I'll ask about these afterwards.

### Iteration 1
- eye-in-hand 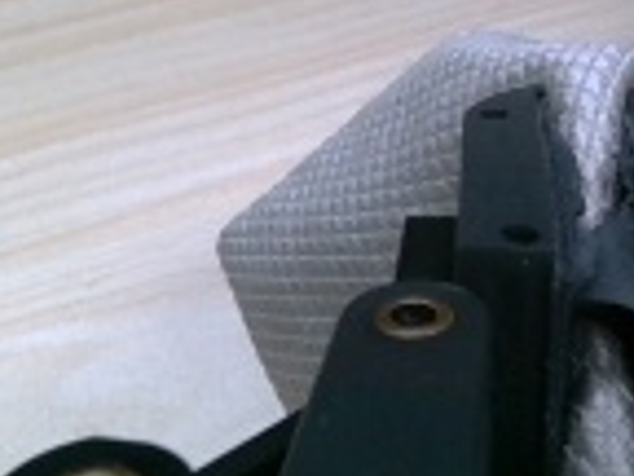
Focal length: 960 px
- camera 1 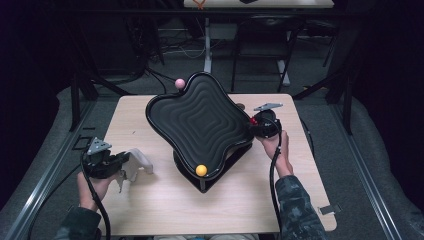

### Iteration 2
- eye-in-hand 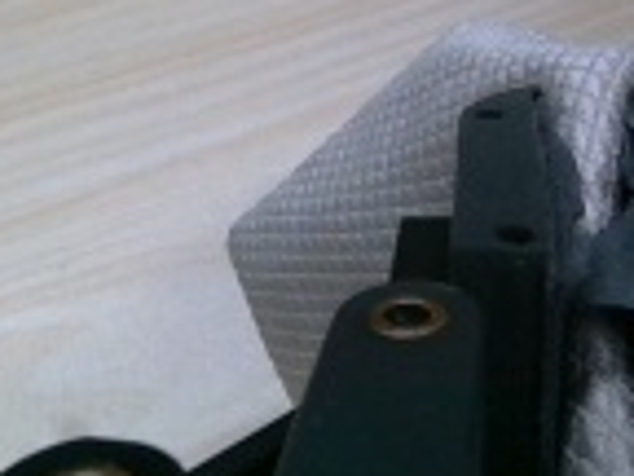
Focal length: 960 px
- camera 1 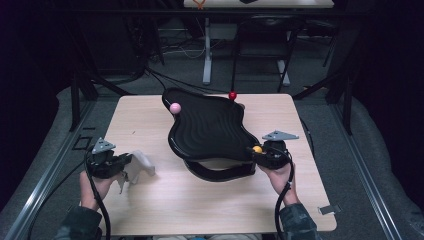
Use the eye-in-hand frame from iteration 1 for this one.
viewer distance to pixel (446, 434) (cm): 6.2
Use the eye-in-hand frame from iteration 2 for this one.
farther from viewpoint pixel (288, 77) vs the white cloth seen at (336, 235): pixel (288, 77)
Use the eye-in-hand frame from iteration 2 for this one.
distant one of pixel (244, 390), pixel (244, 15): pixel (244, 15)
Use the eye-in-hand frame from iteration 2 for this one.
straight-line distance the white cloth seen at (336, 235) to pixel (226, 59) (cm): 10.6
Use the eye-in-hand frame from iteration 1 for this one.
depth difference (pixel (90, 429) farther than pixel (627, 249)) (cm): 13.6
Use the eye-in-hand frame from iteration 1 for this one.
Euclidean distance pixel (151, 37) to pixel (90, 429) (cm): 10.7
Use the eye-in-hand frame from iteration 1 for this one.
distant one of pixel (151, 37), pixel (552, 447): pixel (151, 37)
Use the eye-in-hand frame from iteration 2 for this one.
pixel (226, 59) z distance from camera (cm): 24.8
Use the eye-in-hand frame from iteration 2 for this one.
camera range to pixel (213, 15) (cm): 25.5
